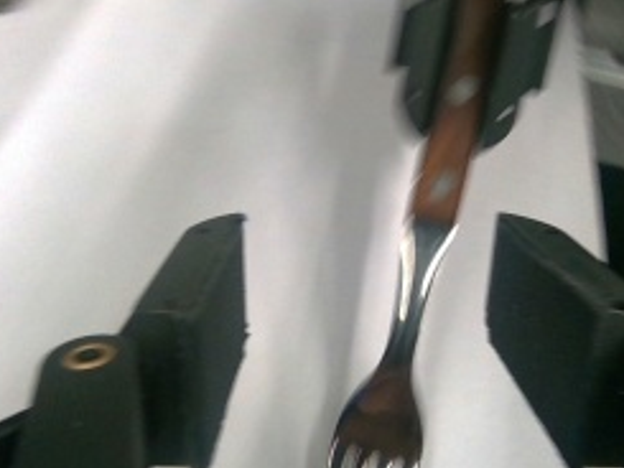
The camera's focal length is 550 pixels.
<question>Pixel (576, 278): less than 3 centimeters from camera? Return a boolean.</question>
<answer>False</answer>
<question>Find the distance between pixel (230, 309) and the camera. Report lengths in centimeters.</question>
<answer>9.0 centimeters</answer>
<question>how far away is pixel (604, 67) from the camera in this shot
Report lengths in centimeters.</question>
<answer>103.4 centimeters</answer>
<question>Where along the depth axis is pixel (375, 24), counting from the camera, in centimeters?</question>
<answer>26.2 centimeters</answer>
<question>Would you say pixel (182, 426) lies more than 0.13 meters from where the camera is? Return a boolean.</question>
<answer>False</answer>
